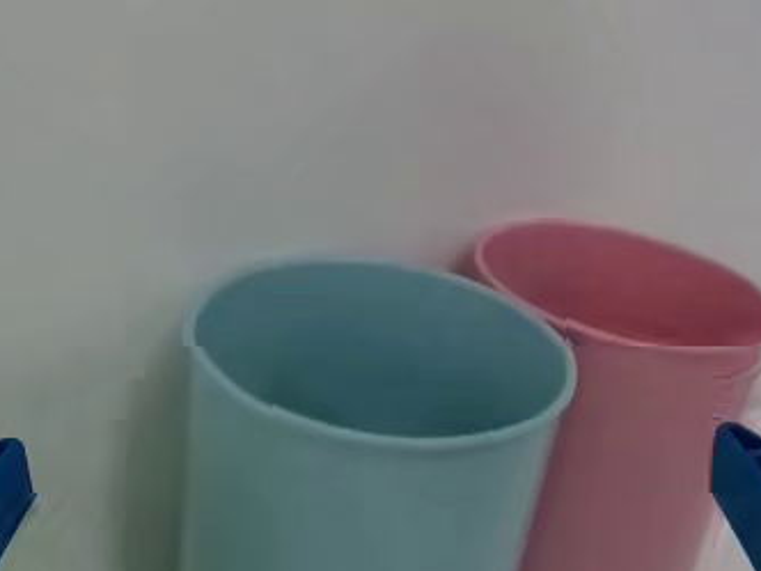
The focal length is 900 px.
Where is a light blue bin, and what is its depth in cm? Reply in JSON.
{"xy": [361, 491], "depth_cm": 32.1}
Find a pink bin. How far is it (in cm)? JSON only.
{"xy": [624, 507], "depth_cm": 44.6}
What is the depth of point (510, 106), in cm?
49.9
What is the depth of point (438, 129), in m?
0.473
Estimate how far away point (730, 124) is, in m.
0.637
